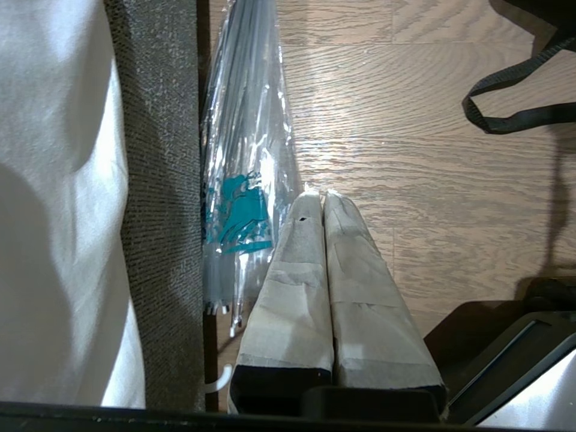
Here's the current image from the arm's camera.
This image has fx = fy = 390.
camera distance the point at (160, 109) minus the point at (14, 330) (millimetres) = 152
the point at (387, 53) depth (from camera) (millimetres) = 565
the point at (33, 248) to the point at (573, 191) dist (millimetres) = 653
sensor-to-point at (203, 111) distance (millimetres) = 552
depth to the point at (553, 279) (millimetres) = 562
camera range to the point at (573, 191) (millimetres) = 558
